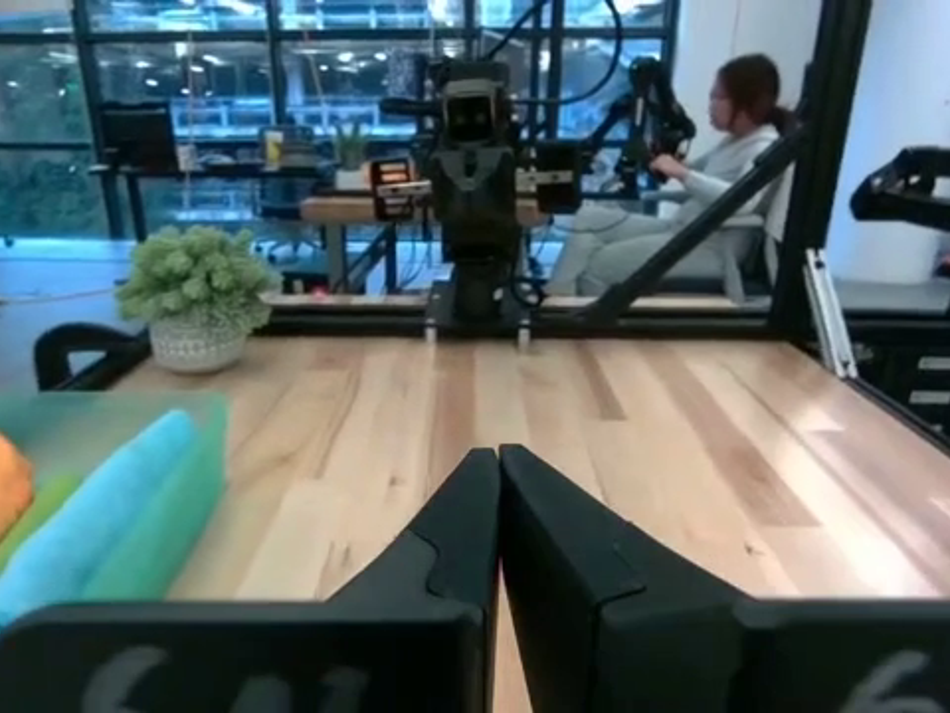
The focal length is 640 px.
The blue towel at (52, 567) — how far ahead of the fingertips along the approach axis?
13.1 cm
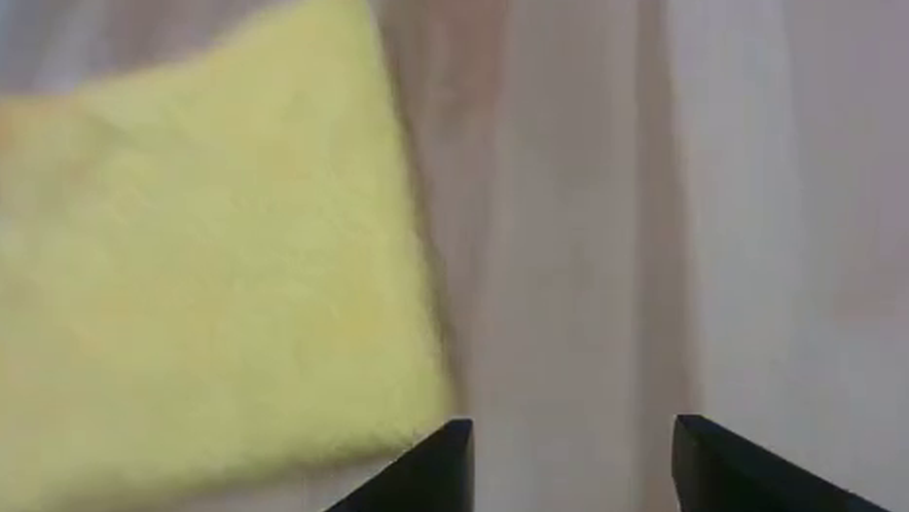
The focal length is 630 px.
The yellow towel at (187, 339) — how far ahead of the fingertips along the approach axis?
8.4 cm
